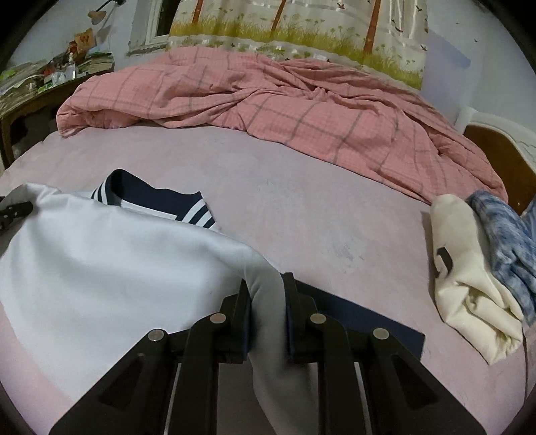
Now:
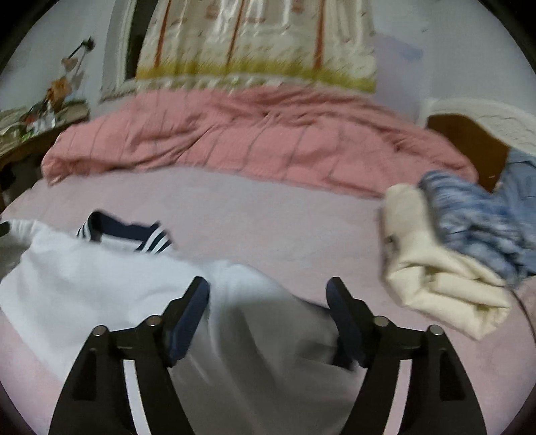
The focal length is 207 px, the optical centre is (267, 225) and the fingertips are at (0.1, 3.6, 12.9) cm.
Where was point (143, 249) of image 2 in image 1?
[180, 223]
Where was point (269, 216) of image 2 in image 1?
[323, 201]
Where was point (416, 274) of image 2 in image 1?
[463, 294]
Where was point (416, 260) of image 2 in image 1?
[468, 282]
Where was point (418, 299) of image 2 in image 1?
[458, 317]
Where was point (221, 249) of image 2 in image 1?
[272, 233]
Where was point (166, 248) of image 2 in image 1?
[209, 225]
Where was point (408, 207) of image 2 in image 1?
[461, 223]
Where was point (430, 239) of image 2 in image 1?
[483, 263]
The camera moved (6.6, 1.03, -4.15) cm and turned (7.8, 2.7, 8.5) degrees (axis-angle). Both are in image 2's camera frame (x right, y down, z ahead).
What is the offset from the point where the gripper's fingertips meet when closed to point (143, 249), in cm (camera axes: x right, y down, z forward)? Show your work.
Match in image 1: (180, 223)
Lens distortion: too large to triangulate
Depth by eye ≈ 25.4 cm
Right of the camera ≈ -17.5 cm
Down from the camera ≈ 3.4 cm
From the fingertips = (right, down, depth) - fingertips = (-17.5, 3.4, 25.4) - (0.1, 3.6, 12.9) = (-17.6, -0.2, 12.5) cm
Would the fingertips close on that exact spot? no
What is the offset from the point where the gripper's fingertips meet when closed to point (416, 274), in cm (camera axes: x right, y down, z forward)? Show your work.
Match in image 1: (463, 294)
Lens distortion: too large to triangulate
Depth by eye ≈ 20.1 cm
Right of the camera ≈ 18.5 cm
Down from the camera ≈ 6.0 cm
From the fingertips = (right, down, depth) - fingertips = (18.5, 6.0, 20.1) - (0.1, 3.6, 12.9) = (18.4, 2.4, 7.2) cm
Would the fingertips close on that exact spot? no
